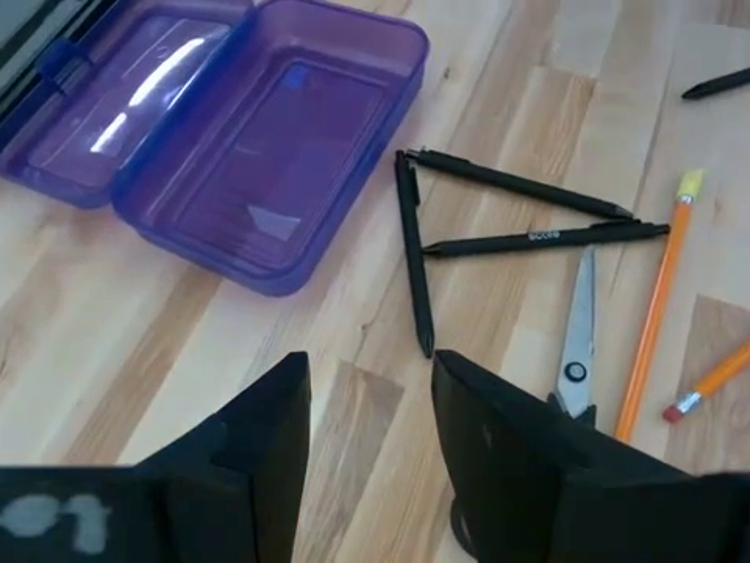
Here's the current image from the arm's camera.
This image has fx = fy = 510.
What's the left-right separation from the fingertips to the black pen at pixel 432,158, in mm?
The lateral offset of the black pen at pixel 432,158 from the gripper fingertips is 57 mm to the right.

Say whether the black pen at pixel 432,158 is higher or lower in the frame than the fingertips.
In the frame, the black pen at pixel 432,158 appears higher than the fingertips.

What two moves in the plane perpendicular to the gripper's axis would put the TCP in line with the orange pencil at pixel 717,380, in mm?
The sideways and vertical offset from the gripper's axis to the orange pencil at pixel 717,380 is 191 mm to the right and 80 mm down.

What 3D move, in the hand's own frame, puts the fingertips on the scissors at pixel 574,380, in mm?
In the end effector's own frame, reaching the scissors at pixel 574,380 takes a move of 119 mm to the right, 83 mm down and 139 mm forward.

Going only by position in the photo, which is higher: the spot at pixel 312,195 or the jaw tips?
In the photo, the spot at pixel 312,195 appears higher than the jaw tips.

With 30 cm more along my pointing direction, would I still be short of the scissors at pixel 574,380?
No

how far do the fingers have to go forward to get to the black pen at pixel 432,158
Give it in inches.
The forward distance from the fingertips along the gripper's pointing direction to the black pen at pixel 432,158 is 9.9 in.

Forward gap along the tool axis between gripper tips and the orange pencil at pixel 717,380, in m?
Ignoring sideways offset, the orange pencil at pixel 717,380 is ahead of the fingertips along the gripper's axis by 0.132 m.

